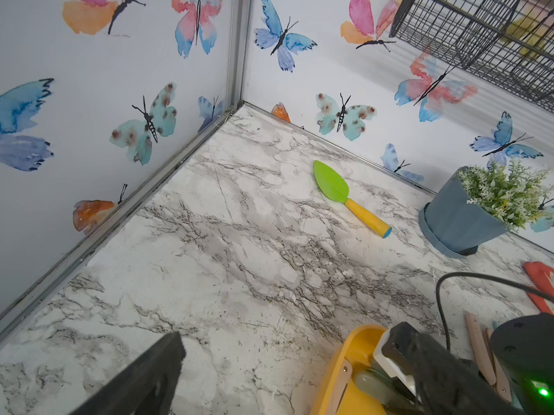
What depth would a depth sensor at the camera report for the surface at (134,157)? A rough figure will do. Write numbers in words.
Forty-two centimetres
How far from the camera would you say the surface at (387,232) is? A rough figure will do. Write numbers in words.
Forty-two centimetres
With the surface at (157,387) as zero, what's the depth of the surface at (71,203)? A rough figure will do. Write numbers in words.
Twenty-six centimetres
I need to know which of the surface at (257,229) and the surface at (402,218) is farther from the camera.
The surface at (402,218)
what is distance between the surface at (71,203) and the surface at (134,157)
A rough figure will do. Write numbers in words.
Eleven centimetres
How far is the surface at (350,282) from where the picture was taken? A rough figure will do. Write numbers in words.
Thirty-eight centimetres
